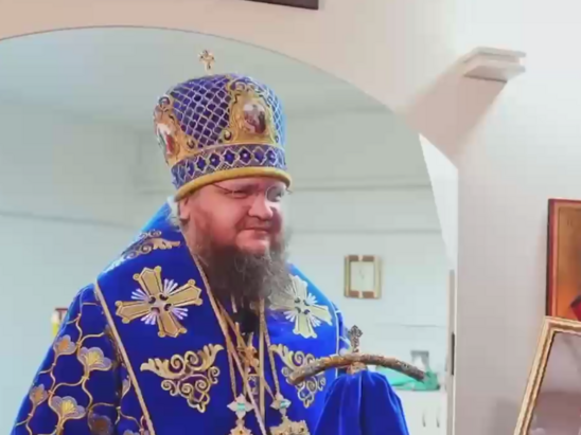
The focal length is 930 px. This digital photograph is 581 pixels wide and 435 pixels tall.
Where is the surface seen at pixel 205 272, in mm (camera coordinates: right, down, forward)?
(-137, 89, 1485)

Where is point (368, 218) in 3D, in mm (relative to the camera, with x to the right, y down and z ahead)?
(314, 4, 3748)

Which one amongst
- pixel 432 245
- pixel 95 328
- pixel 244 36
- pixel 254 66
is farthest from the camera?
pixel 432 245

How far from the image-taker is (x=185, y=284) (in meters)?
1.47

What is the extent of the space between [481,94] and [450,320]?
47 cm

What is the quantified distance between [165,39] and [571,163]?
4.25 feet

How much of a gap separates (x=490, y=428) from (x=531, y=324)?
23 centimetres

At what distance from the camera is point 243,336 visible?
1.48m

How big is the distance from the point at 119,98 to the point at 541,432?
2.65 metres

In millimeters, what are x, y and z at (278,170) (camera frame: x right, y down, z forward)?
(-19, -72, 1439)

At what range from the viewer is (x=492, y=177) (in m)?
1.92

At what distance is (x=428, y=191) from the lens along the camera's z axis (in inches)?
144

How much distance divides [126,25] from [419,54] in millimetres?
604

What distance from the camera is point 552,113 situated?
1972 millimetres

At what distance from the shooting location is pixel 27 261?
3756 millimetres

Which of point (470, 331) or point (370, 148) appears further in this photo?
point (370, 148)

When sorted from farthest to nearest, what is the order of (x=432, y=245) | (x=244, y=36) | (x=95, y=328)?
1. (x=432, y=245)
2. (x=244, y=36)
3. (x=95, y=328)

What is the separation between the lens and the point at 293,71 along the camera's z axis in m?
3.09

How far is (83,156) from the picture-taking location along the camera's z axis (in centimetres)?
404

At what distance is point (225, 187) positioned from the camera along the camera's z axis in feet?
4.62

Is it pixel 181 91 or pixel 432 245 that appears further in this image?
pixel 432 245

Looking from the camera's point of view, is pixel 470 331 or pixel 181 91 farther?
pixel 470 331

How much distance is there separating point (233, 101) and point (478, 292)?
0.73 metres
